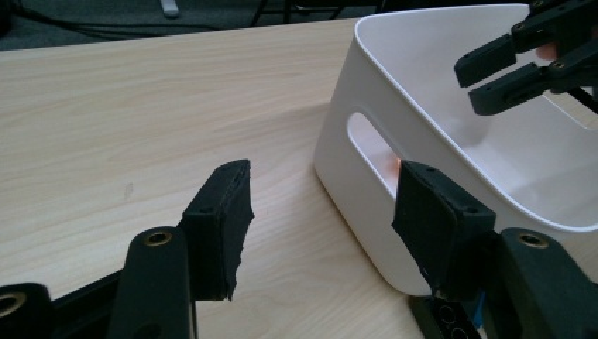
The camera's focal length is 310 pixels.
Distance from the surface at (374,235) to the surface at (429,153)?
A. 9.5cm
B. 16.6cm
A
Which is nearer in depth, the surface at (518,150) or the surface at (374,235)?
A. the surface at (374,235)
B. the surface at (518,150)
A
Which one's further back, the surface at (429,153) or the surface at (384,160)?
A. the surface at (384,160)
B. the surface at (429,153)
A
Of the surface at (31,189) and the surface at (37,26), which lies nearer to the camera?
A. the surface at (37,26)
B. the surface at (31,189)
B
